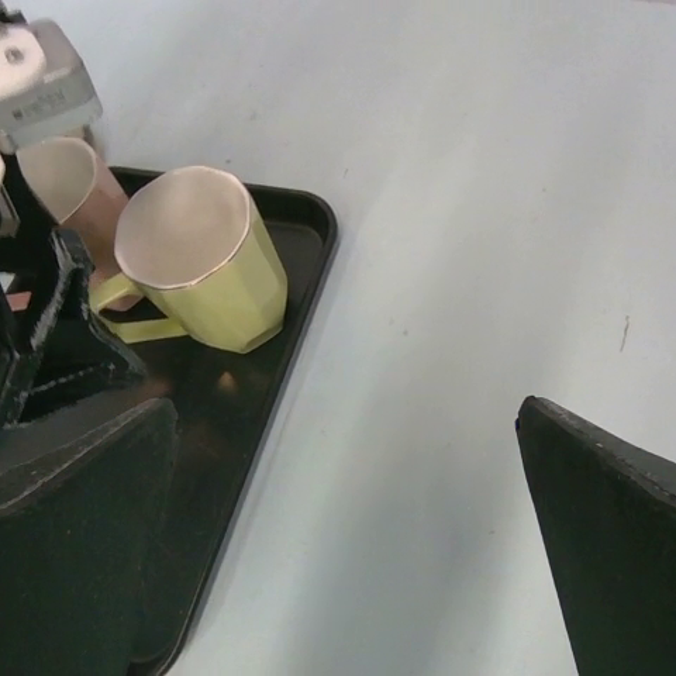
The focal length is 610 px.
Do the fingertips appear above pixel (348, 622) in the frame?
Yes

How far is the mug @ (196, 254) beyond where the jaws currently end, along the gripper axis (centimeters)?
17.7 centimeters

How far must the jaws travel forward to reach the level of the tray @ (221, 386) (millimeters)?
157 millimeters

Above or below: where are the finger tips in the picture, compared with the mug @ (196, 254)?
Below

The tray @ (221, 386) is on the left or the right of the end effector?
Left

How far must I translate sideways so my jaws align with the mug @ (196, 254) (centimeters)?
Left: 8.7 centimeters

